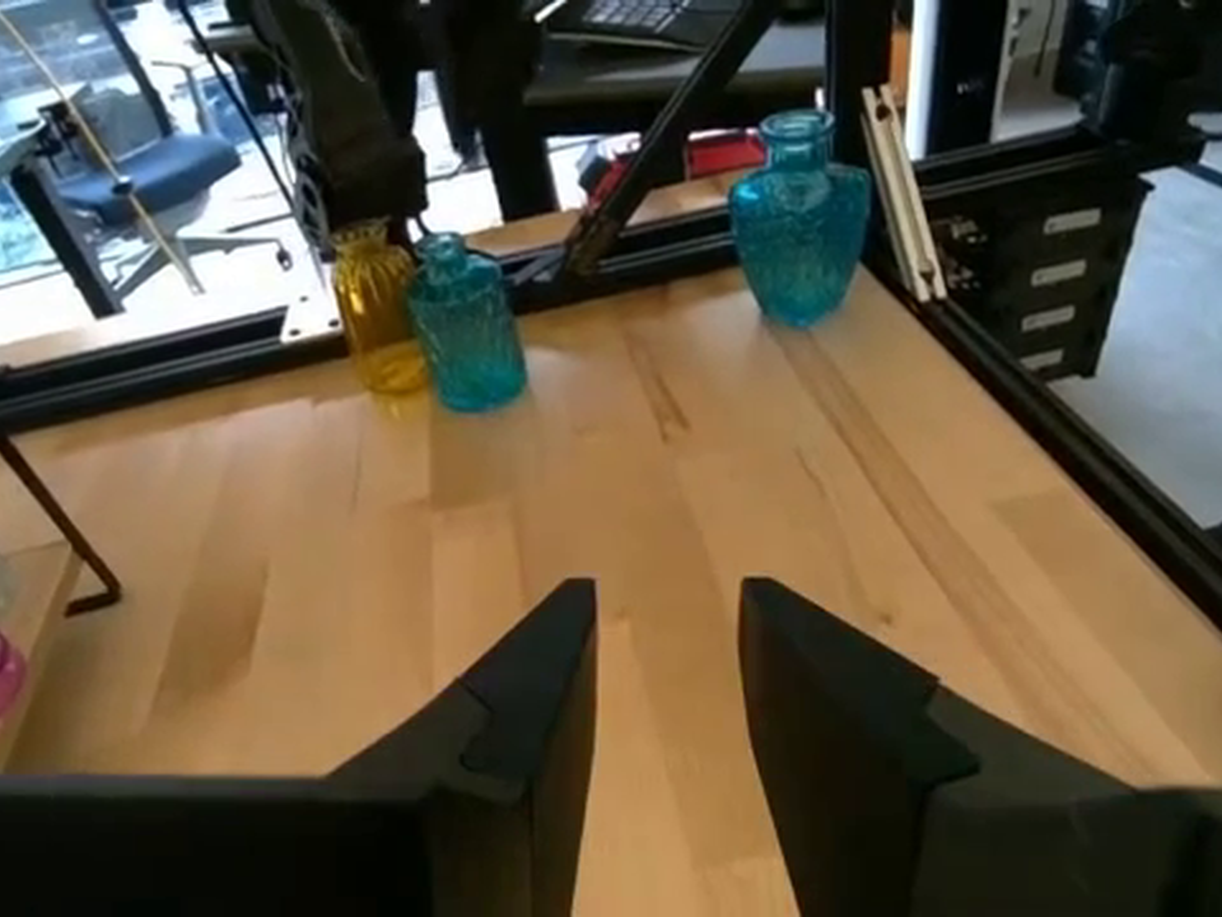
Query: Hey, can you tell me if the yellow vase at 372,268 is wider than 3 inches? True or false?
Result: False.
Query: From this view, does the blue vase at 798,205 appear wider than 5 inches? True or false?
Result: False.
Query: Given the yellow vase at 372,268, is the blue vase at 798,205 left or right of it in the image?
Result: right
